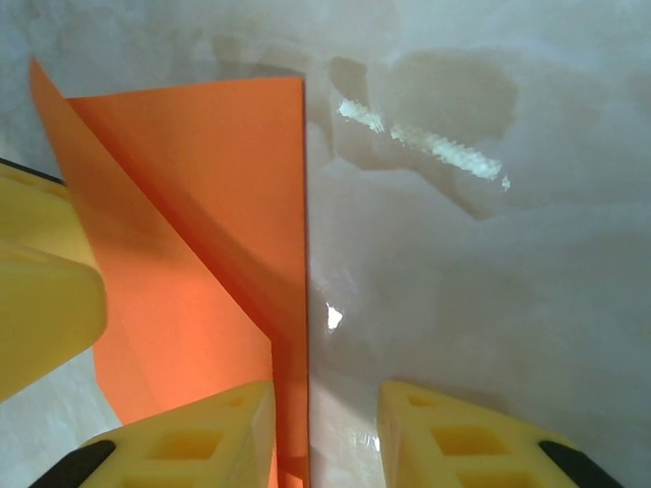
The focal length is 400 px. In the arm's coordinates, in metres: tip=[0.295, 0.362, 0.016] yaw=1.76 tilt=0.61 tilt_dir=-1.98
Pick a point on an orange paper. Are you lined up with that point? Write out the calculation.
Orange paper: pixel (184, 177)
Going straight down, the gripper lands at: (339, 389)
Offset right in the picture ~ -0.045 m
Offset up in the picture ~ 0.053 m
Picture right, in the arm's axes = (cos(yaw), sin(yaw)) = (cos(1.76), sin(1.76)) = (-0.188, 0.982)
Picture up, in the arm's axes = (-sin(yaw), cos(yaw)) = (-0.982, -0.188)
Move = offset right * picture right + offset up * picture up = -0.045 * (-0.188, 0.982) + 0.053 * (-0.982, -0.188) = (-0.044, -0.054) m
New position = tip + move = (0.295, 0.362) + (-0.044, -0.054) = (0.251, 0.308) m
Length of the move = sqrt((-0.044)**2 + (-0.054)**2) = 0.070 m
Lined up (within 0.02 m)? 0.070 >= 0.02, so no
